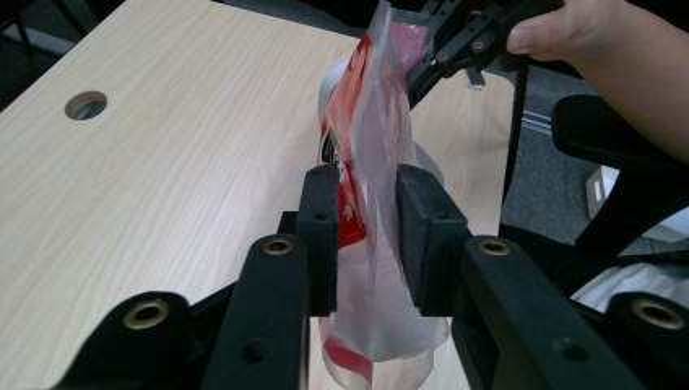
[request] Okay, the pouch located at (371, 122) versus point (316, 223): which one's closer to the camera?
[reply] Point (316, 223).
[request] depth of point (452, 351)
[reply] 319 mm.
[request] Report the depth value at point (257, 38).
[reply] 513 mm.
